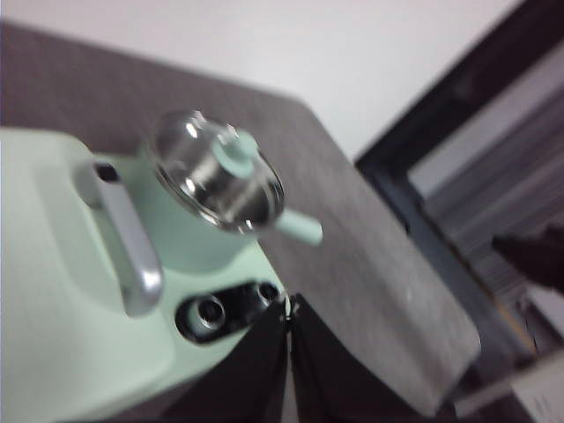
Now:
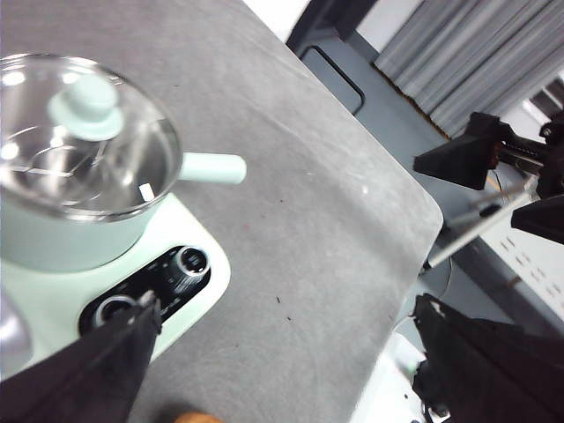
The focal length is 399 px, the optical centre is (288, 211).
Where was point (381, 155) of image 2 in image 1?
[425, 271]
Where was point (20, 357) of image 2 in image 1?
[150, 307]
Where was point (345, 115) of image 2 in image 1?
[397, 230]
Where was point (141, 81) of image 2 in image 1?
hidden
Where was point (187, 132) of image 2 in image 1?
hidden
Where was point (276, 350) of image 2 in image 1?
hidden
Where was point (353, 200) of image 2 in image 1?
[397, 300]
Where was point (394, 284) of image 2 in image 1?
[428, 387]
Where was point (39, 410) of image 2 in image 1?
on the gripper
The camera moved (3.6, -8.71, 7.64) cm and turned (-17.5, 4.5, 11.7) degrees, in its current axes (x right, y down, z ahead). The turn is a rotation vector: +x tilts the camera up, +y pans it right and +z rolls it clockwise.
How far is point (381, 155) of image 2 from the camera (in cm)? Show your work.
Match in image 1: (425, 271)
Lens distortion: small
Without the rotation = (425, 271) rotated by (17.5, -4.5, -11.7) degrees = (389, 123)
Disparity in y = 123 - 155 = -32 px
Pixels from centre = 123 - 211 = -88 px
Depth = (focal length × move down - pixels from centre × move ahead) / disparity = (399 × (-8.71) - (-88) × 7.64) / (-32) = (-3475.29 - (-672.32)) / (-32) = -2802.97 / (-32) = 87.6 cm
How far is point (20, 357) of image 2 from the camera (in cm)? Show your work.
Match in image 1: (150, 307)
Lens distortion: small
Without the rotation = (150, 307) rotated by (17.5, -4.5, -11.7) degrees = (130, 214)
Disparity in y = 214 - 357 = -143 px
Pixels from centre = 214 - 211 = 3 px
Depth = (focal length × move down - pixels from centre × move ahead) / disparity = (399 × (-8.71) - 3 × 7.64) / (-143) = (-3475.29 - 22.92) / (-143) = -3498.21 / (-143) = 24.5 cm
